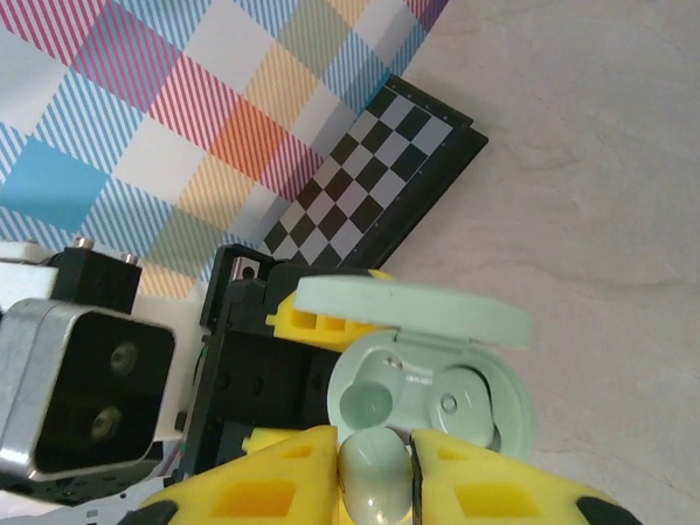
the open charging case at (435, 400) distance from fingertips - 2.7 centimetres.
